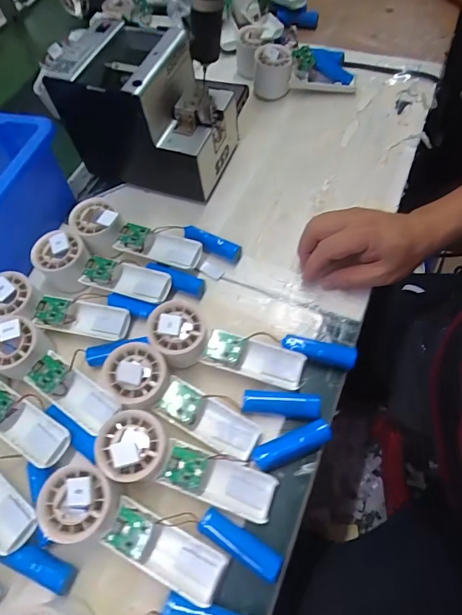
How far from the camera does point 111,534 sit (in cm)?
31.7

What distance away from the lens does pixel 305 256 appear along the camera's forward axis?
43.6cm

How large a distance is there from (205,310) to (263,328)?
6.7 centimetres

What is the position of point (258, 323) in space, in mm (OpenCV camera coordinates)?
(30, 18, 428)

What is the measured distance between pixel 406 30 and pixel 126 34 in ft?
1.429

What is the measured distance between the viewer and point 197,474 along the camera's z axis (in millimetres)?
333

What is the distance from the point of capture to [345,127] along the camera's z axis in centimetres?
54.8

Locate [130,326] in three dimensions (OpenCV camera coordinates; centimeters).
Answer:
(-11.3, 2.1, 43.7)

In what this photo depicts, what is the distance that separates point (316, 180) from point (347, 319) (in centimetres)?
20.2

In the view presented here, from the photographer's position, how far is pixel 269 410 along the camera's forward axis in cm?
37.1

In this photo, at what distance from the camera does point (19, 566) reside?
0.320 m

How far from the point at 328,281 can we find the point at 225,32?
18.26 inches

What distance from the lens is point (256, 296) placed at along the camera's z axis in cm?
44.5

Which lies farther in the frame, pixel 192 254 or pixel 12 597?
pixel 192 254

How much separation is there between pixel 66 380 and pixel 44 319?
0.071 meters

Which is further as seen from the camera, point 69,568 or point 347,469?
point 347,469

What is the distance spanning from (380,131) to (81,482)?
0.552m

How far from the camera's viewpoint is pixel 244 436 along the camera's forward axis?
14.56 inches

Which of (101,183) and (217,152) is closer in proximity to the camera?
(217,152)

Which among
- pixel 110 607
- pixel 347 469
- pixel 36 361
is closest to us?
pixel 110 607

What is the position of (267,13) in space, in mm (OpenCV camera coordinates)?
(57, -464, 615)

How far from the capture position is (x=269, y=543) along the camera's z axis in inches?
12.88

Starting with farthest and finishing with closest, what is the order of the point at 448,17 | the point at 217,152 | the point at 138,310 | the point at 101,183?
the point at 448,17 > the point at 101,183 > the point at 217,152 > the point at 138,310
